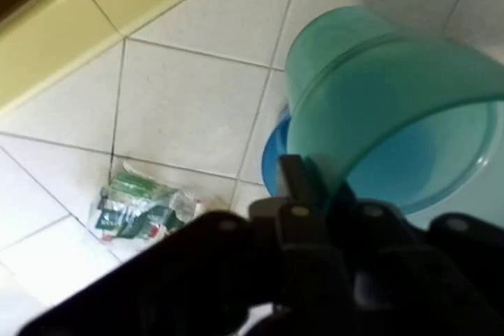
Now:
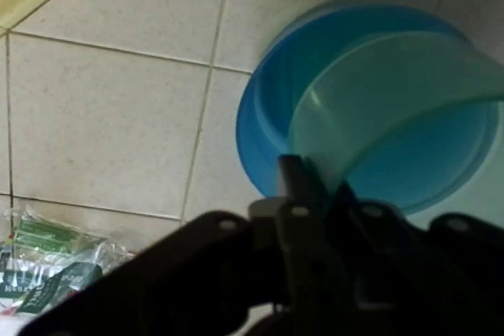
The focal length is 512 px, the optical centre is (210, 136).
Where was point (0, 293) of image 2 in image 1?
[97, 225]
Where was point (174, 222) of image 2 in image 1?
[230, 181]
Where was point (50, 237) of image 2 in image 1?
[138, 186]
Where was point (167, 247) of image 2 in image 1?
on the gripper
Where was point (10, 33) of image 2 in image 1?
[127, 39]
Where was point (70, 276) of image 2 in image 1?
[152, 215]
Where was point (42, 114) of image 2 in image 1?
[142, 97]
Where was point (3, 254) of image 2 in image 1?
[102, 197]
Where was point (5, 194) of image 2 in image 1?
[108, 153]
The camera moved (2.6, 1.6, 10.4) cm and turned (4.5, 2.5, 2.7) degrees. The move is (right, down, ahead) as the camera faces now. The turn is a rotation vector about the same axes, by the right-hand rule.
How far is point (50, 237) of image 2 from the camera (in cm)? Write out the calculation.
Same point in image 1: (138, 186)
Lens distortion: small
With the camera's turn undone = (138, 186) rotated by (-4.5, -2.5, -2.7) degrees = (118, 231)
Parallax in x = 118 − 50 = 68 px
Pixels from centre = 118 − 210 = -92 px
Depth = (focal length × move right − pixels from centre × move ahead) ÷ parallax = (512 × 2.6 − (-92) × 10.4) ÷ 68 = (1331.2 − (-956.8)) ÷ 68 = 2288 ÷ 68 = 33.6 cm
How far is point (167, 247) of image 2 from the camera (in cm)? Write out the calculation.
Same point in image 1: it moves with the camera, so can't triangulate
Depth by eye ≈ 11.2 cm
